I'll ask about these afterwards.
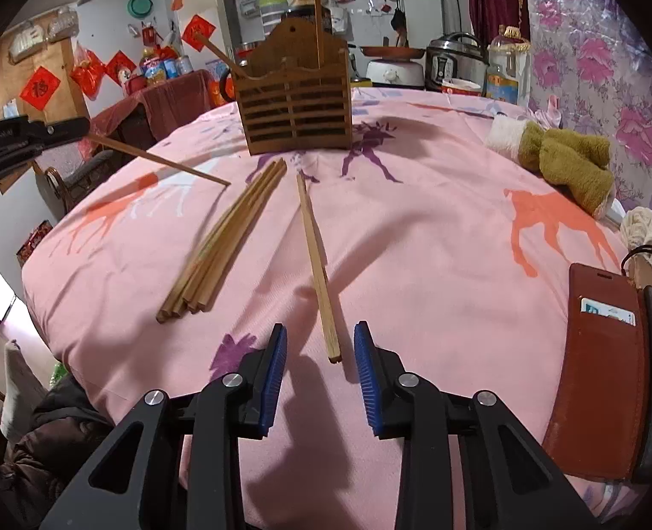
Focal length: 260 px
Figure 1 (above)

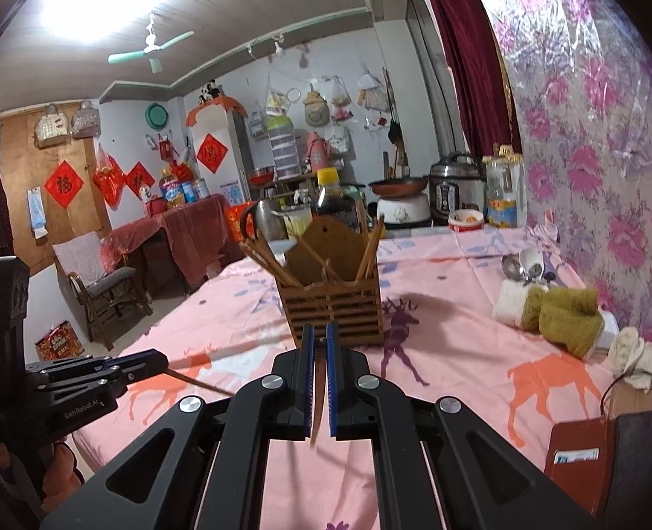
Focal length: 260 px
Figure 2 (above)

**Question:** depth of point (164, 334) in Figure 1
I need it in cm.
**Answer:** 14.4 cm

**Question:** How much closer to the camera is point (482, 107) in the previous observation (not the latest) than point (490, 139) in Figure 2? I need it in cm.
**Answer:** 33.0 cm

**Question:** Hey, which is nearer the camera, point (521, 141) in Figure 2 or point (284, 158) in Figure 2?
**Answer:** Point (521, 141) in Figure 2

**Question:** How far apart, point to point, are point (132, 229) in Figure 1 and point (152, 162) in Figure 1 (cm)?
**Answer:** 27.2 cm

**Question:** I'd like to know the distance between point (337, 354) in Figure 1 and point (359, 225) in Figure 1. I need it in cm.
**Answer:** 10.2 cm

